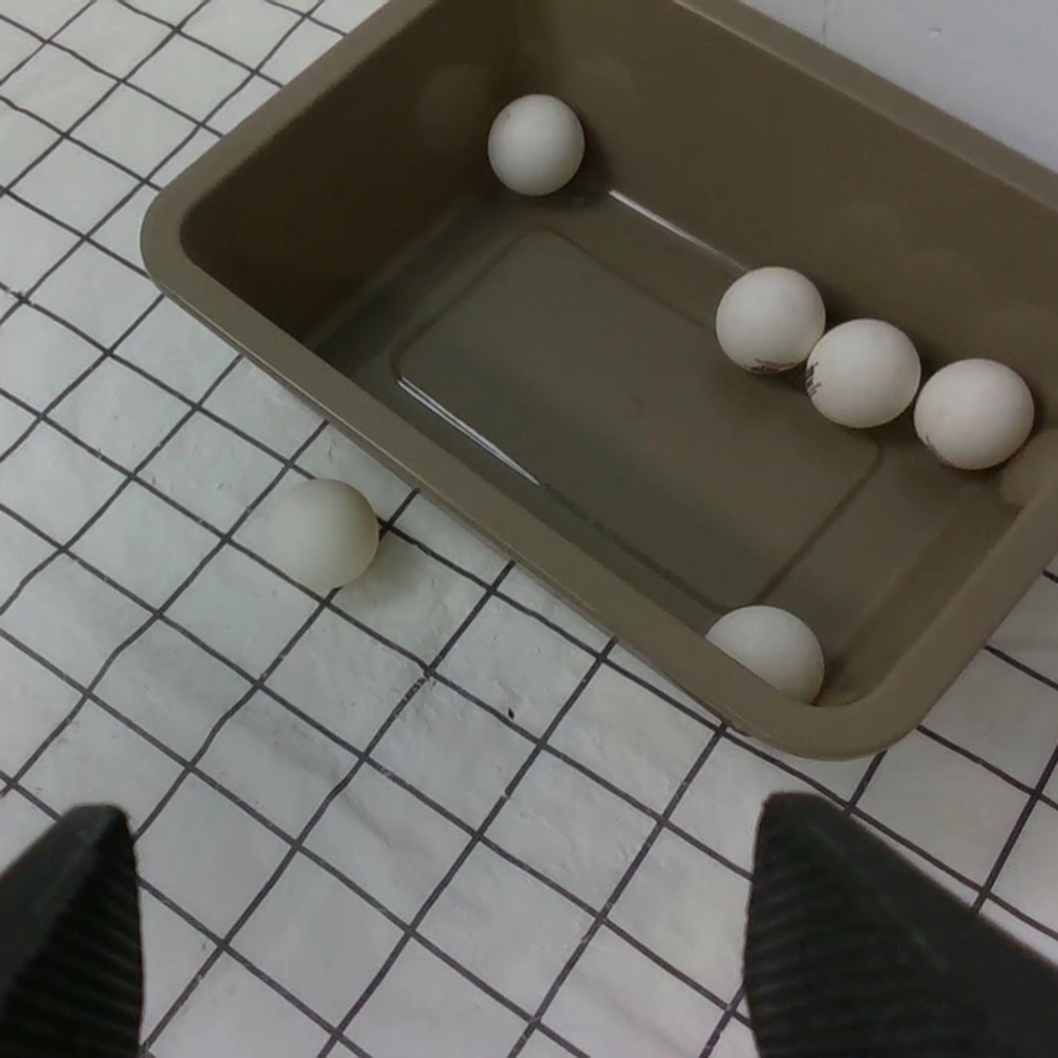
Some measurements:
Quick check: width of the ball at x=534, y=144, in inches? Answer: 1.6 in.
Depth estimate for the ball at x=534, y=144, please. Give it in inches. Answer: 21.4 in.
